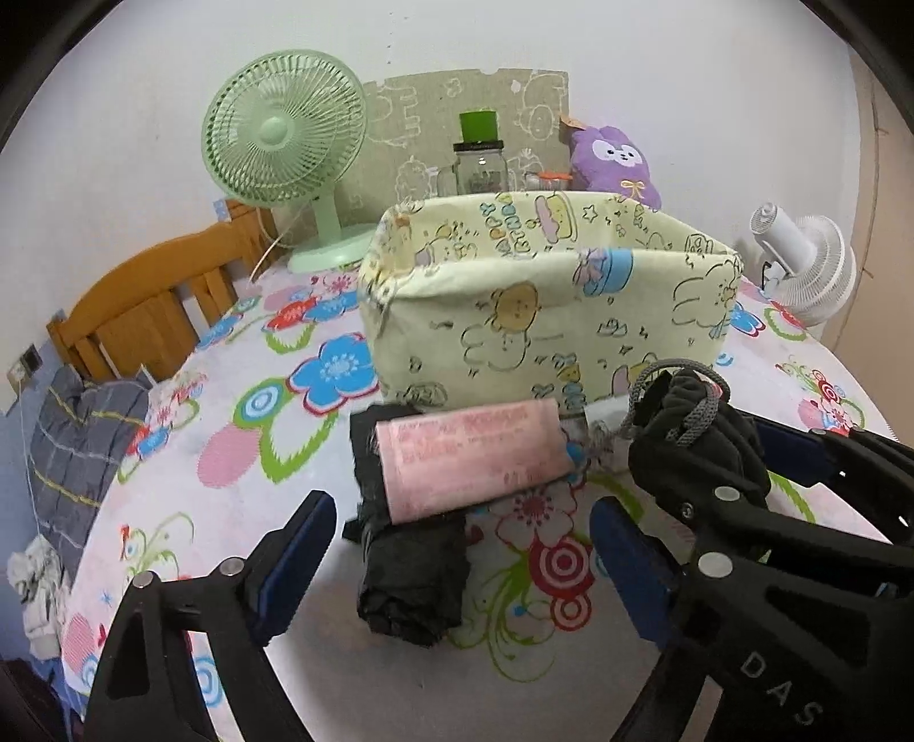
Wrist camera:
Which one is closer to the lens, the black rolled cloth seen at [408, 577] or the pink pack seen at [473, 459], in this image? the black rolled cloth
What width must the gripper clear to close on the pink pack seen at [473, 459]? about 4.0 centimetres
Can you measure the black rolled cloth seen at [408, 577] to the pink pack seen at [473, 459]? about 5.5 centimetres
